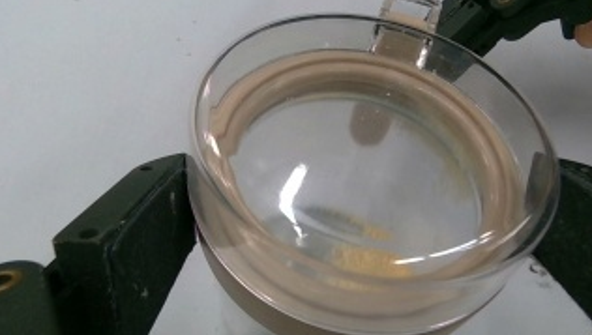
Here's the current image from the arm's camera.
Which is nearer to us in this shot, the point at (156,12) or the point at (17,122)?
the point at (17,122)
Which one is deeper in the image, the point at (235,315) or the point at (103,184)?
the point at (103,184)
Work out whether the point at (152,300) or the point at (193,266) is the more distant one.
the point at (193,266)
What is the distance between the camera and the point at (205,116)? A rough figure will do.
9 centimeters
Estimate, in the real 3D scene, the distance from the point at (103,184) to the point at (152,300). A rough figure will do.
13 centimeters
